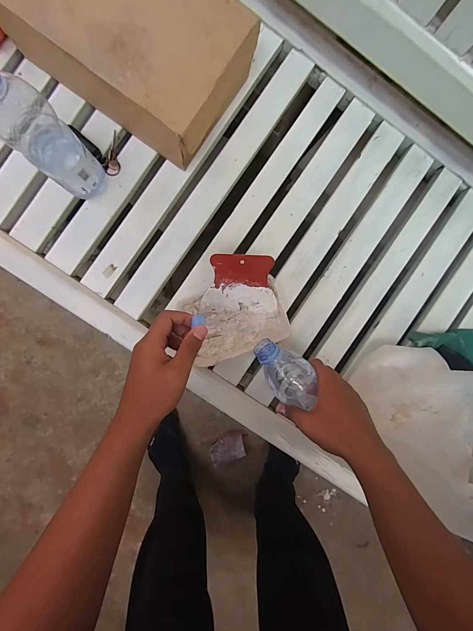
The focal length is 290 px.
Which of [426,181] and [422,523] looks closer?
[422,523]

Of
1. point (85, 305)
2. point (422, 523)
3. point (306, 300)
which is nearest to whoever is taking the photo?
point (422, 523)

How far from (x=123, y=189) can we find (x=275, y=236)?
26.7 centimetres

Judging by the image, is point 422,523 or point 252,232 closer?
point 422,523

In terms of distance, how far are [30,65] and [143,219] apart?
30.7 cm

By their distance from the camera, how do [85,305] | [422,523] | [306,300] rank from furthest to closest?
[306,300] > [85,305] > [422,523]

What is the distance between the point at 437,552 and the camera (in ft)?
0.90

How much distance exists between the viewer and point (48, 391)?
880 millimetres

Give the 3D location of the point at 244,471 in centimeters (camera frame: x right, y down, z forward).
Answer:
(2.4, 47.9, 90.5)

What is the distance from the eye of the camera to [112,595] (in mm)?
946

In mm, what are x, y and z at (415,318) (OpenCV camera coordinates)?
(327, 5, 535)

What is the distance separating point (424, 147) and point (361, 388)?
17.35 inches

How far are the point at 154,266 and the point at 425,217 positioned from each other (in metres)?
0.49

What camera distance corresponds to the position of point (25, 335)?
85.9cm

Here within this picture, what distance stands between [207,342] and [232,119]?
0.38 meters

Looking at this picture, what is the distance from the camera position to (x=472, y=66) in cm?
38.4

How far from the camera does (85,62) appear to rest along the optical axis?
14.78 inches

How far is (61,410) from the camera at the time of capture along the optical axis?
2.950ft

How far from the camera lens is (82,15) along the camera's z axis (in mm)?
371

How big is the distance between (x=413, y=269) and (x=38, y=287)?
637mm

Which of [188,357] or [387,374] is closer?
[188,357]

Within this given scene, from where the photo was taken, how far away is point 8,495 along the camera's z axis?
0.88m

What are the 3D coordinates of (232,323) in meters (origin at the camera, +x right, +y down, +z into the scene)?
(-0.007, 0.013, 0.493)
